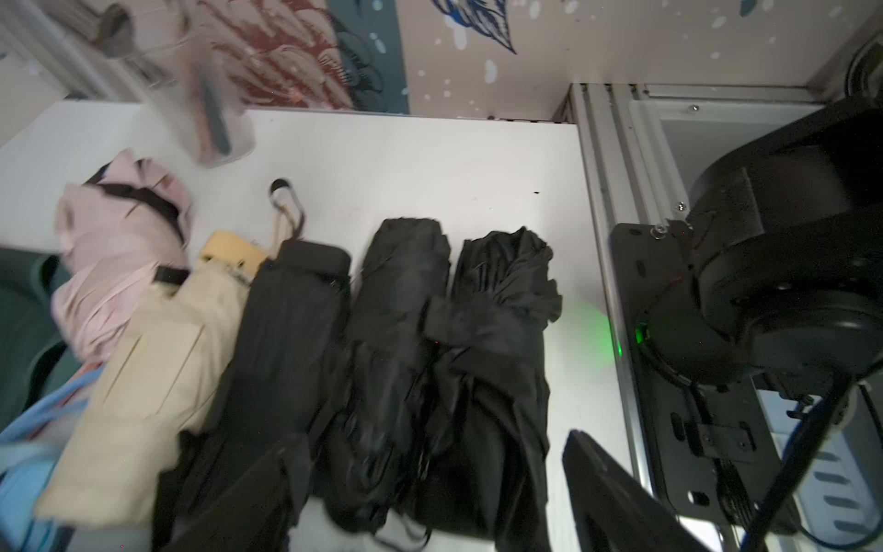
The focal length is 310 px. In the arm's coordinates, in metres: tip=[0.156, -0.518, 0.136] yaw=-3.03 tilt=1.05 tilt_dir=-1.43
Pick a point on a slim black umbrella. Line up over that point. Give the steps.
Slim black umbrella: pixel (479, 489)
Going straight down, the gripper lands at: (443, 461)
Gap right in the image ≈ 0.017 m
Gap up in the image ≈ -0.011 m
Image right, in the arm's axes = (cos(yaw), sin(yaw)) = (cos(-3.03), sin(-3.03)) = (-0.994, -0.111)
Image up, in the arm's axes = (-sin(yaw), cos(yaw)) = (0.111, -0.994)
Move = gap right × image right + gap up × image up = 0.017 × (-0.994, -0.111) + (-0.011) × (0.111, -0.994) = (-0.018, 0.009) m
Goal = tip + move = (0.156, -0.518) + (-0.018, 0.009) = (0.138, -0.509) m
Length of the move = √((-0.018)² + 0.009²) = 0.02012 m
Lined up already (within 0.02 m)? 0.02012 ≥ 0.02, so no
